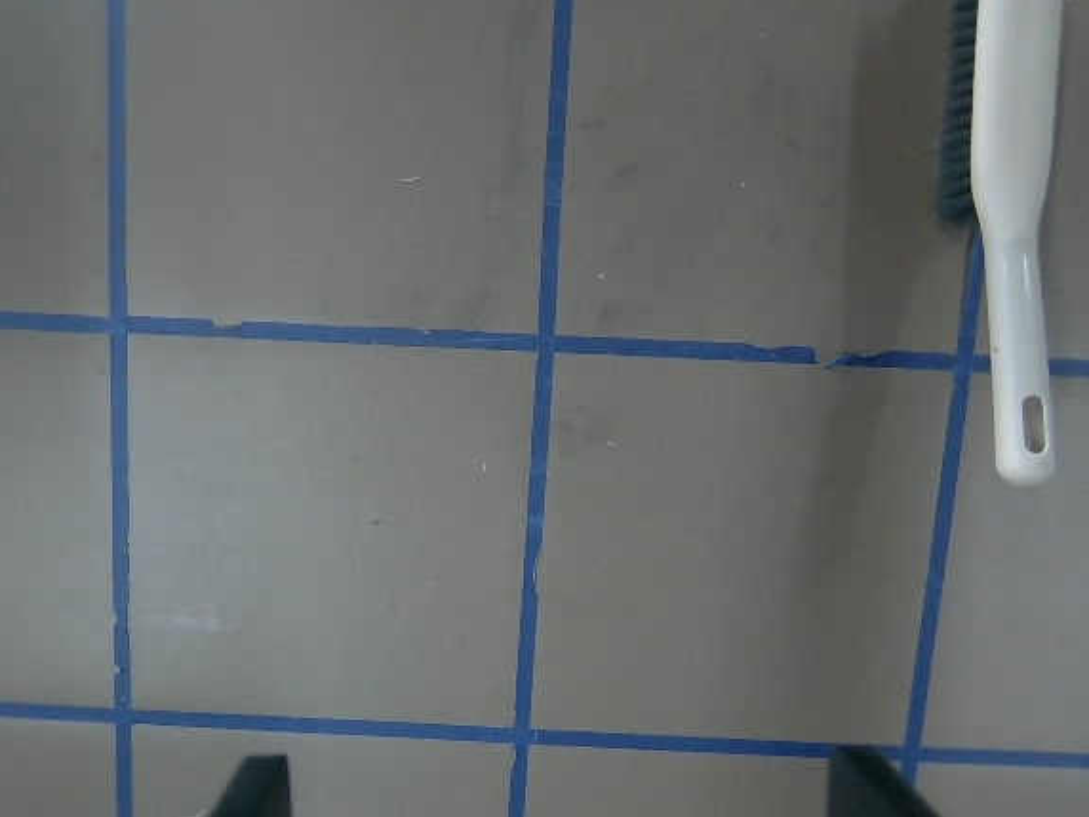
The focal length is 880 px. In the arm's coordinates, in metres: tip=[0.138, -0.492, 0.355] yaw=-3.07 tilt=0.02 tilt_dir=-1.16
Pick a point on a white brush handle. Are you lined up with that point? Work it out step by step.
White brush handle: pixel (1015, 23)
Spot straight below the gripper: (518, 498)
Gap right in the image: about 0.241 m
Gap up in the image: about 0.233 m
Image right, in the arm's axes = (cos(yaw), sin(yaw)) = (cos(-3.07), sin(-3.07)) = (-0.997, -0.072)
Image up, in the arm's axes = (-sin(yaw), cos(yaw)) = (0.072, -0.997)
Move = gap right * image right + gap up * image up = 0.241 * (-0.997, -0.072) + 0.233 * (0.072, -0.997) = (-0.224, -0.250) m
Target = tip + move = (0.138, -0.492) + (-0.224, -0.250) = (-0.086, -0.742) m
Distance to move = sqrt((-0.224)^2 + (-0.250)^2) = 0.336 m
Lined up (within 0.02 m)? 0.336 >= 0.02, so no
